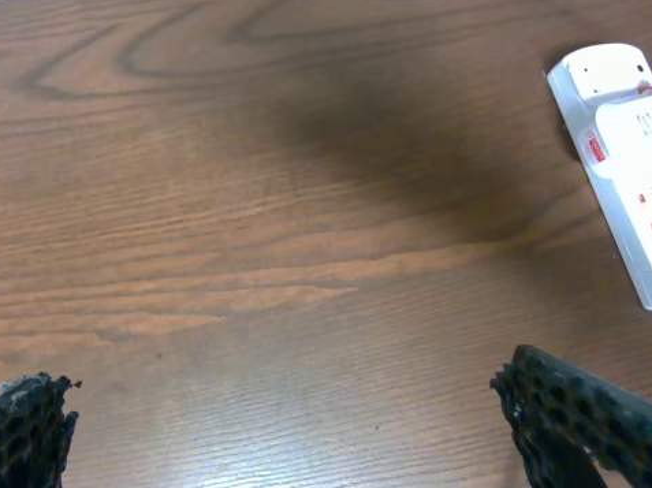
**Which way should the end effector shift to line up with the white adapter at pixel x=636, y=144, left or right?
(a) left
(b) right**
b

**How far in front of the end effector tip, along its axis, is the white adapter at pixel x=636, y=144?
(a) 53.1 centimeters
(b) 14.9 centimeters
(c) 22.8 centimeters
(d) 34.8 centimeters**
c

